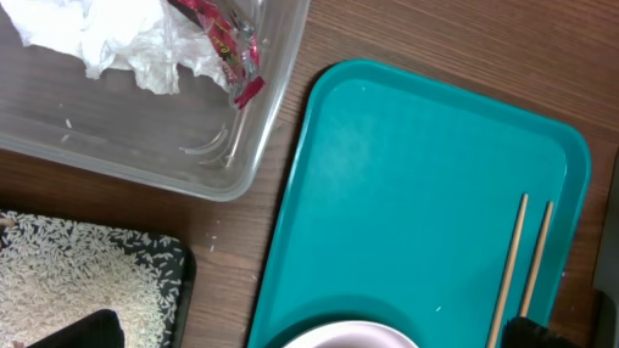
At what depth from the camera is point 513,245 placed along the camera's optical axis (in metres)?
0.400

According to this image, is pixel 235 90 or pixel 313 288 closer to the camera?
pixel 235 90

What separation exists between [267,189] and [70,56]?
0.182 meters

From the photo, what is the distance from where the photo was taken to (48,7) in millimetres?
271

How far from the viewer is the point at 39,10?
0.891 ft

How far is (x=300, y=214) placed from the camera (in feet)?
1.158

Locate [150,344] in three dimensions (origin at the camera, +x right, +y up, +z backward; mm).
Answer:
(-133, -143, -325)

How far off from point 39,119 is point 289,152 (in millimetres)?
194

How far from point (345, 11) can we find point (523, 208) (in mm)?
263

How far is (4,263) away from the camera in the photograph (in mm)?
298

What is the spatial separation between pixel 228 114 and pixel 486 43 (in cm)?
25.6

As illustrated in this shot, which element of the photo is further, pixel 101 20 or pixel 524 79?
pixel 524 79

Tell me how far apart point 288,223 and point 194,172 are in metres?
0.090

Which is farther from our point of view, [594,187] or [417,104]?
[594,187]

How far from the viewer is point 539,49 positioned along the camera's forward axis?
397 millimetres

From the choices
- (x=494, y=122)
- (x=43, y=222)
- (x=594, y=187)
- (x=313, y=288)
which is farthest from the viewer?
(x=594, y=187)

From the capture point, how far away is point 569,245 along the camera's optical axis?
0.402 metres

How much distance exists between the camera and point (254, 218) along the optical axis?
345 millimetres

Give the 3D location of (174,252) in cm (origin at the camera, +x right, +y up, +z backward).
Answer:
(-11.2, -6.6, -32.8)

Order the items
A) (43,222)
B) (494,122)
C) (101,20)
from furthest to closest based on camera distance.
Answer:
(494,122) → (43,222) → (101,20)

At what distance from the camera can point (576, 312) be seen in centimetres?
43.1

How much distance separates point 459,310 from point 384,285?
90mm

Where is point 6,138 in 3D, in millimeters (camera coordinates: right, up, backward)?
(-224, 26, -293)
